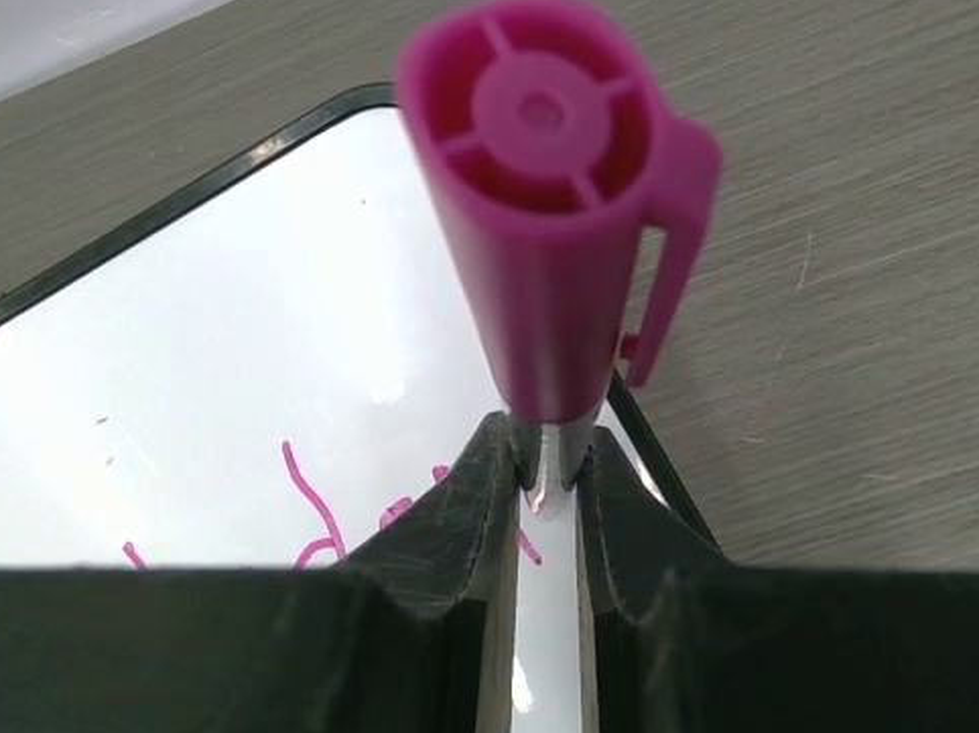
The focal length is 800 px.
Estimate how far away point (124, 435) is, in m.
0.186
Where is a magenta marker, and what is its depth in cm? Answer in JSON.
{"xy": [553, 149], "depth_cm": 6.0}
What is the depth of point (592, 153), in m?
0.061
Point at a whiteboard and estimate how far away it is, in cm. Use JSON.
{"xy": [238, 396], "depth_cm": 18.4}
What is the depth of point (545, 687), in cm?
19.0
